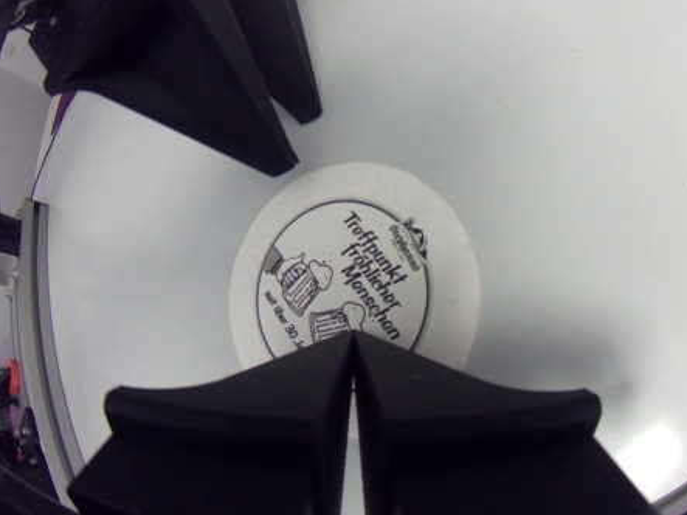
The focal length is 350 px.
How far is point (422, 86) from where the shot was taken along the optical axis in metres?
0.125

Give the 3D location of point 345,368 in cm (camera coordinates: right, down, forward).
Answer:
(0.0, 3.4, 10.5)

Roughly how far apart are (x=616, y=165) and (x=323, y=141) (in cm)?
11.3

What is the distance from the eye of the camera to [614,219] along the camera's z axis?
0.086 m

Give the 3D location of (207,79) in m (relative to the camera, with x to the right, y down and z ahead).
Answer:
(-0.038, -0.048, 0.083)

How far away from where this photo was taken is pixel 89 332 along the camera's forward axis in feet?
0.715

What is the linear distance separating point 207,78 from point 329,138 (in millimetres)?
66

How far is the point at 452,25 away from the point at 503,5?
0.089 ft

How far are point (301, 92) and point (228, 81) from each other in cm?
6.1

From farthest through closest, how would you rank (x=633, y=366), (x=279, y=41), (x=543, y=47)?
(x=279, y=41), (x=543, y=47), (x=633, y=366)

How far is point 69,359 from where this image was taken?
0.776 feet

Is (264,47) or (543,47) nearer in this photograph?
(543,47)

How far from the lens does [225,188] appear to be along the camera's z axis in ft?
0.540

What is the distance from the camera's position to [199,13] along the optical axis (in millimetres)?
65

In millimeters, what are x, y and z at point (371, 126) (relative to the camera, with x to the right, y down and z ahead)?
(11, -52, 132)

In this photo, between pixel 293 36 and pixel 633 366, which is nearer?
pixel 633 366

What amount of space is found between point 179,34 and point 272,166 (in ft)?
0.169

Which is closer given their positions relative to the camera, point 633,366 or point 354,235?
point 633,366

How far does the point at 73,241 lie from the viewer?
26.4 centimetres

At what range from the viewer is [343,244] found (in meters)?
0.127

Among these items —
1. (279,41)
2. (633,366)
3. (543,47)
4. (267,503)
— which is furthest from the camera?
(279,41)

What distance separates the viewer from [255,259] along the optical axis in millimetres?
145

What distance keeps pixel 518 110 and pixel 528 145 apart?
1.4 centimetres
